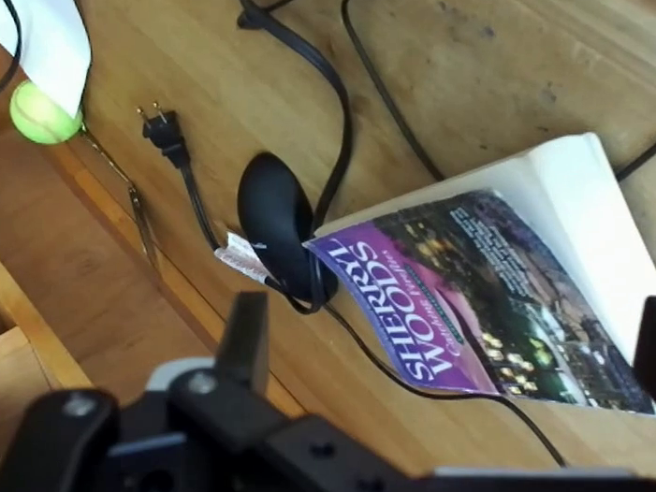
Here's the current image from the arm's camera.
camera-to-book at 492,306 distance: 11.1 in
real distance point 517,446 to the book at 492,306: 5.9 in
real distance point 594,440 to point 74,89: 20.1 in
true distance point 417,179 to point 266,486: 10.2 in
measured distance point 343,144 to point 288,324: 9.0 in
